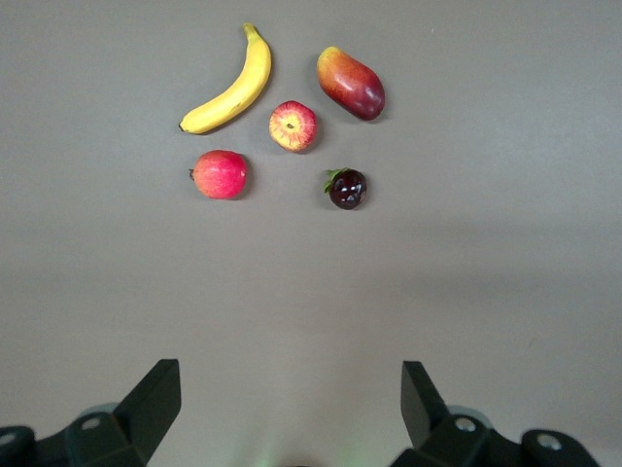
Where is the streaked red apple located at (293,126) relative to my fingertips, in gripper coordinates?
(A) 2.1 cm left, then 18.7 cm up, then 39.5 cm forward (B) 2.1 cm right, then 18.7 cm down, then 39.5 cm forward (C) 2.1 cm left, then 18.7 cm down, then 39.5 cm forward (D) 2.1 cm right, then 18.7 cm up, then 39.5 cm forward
A
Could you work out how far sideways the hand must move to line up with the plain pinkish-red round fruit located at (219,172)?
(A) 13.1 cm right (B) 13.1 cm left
B
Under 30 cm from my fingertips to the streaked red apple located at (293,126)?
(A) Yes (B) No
B
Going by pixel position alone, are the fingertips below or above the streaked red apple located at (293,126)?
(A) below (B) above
A
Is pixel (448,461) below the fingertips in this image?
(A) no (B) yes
B
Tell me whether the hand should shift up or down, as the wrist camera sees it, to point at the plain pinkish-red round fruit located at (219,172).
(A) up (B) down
A
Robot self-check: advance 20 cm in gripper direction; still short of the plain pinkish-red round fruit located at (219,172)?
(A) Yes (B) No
A
